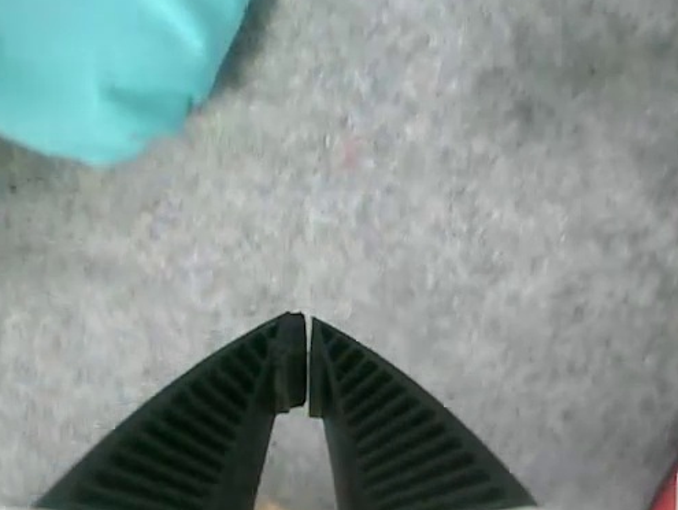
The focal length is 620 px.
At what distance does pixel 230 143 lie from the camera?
0.198 metres

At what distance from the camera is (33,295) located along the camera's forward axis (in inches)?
8.92

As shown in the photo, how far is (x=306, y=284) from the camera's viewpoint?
0.222 meters

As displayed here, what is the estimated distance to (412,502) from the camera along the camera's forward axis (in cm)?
8.5

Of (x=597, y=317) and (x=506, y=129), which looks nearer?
(x=506, y=129)

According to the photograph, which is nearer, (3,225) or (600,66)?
(600,66)

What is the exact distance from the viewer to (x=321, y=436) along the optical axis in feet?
0.833

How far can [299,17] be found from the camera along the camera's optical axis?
180 mm

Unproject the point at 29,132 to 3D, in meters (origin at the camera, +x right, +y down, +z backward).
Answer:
(-0.090, -0.036, -0.181)

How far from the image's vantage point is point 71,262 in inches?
8.66

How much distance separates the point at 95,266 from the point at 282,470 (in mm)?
115

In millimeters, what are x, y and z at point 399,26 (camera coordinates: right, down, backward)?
(18, -67, -180)

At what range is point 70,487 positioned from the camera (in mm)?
83

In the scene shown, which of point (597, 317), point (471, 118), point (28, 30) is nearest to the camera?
point (28, 30)

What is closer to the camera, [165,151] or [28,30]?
[28,30]

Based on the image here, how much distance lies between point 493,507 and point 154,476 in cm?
4.6

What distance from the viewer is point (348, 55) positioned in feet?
0.605

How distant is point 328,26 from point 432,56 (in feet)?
0.106

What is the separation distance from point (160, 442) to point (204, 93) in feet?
0.382

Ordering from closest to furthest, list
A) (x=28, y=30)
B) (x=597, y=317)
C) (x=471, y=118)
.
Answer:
(x=28, y=30) → (x=471, y=118) → (x=597, y=317)

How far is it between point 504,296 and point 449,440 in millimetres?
134

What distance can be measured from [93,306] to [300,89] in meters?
0.111

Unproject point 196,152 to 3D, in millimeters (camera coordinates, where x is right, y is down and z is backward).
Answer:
(-46, -33, -200)
